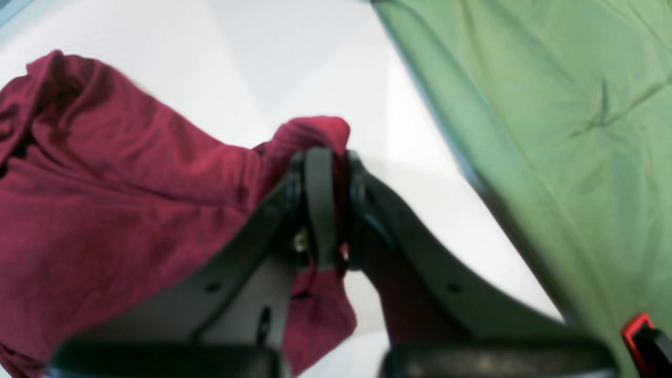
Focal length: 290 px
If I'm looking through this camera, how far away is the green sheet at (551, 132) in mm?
275 mm
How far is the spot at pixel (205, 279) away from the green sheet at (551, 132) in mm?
326 mm
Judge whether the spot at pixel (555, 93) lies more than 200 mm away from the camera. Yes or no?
yes
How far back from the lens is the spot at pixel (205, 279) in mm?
61 mm
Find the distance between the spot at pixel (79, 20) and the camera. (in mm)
340 mm
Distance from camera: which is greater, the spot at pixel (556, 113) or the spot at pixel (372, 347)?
the spot at pixel (556, 113)
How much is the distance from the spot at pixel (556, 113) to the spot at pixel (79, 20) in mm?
545 mm
